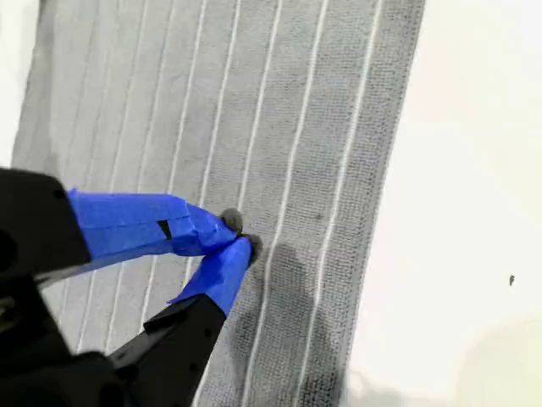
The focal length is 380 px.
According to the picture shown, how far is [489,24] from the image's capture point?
0.437ft

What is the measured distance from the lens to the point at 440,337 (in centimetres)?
13.4

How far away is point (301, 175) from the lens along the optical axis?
0.555ft

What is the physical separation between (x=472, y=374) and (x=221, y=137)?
14.5 centimetres

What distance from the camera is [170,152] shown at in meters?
0.211

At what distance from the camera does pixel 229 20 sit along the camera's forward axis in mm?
199

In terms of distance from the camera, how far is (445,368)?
0.132 m

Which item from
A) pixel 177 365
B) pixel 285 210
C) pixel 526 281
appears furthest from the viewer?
pixel 285 210

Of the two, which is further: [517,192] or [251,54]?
[251,54]

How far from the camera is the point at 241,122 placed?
18.9 cm

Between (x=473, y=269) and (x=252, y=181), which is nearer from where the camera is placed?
(x=473, y=269)

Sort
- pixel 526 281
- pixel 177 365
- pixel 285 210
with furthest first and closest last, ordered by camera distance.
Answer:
pixel 285 210, pixel 526 281, pixel 177 365

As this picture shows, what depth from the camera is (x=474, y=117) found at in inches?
5.29

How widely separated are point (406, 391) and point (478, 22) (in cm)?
13.3

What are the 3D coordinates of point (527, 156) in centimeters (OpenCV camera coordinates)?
(8.2, -1.5, 12.4)

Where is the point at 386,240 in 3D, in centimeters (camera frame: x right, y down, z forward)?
(4.3, 1.4, 14.7)

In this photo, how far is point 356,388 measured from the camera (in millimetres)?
147

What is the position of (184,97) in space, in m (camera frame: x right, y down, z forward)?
(-0.049, -0.057, 0.210)

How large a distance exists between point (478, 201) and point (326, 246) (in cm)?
5.9

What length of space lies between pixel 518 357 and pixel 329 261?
0.070m

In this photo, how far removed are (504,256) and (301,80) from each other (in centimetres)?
10.8

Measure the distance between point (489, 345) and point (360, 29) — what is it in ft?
0.423

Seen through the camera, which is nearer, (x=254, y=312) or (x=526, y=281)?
(x=526, y=281)
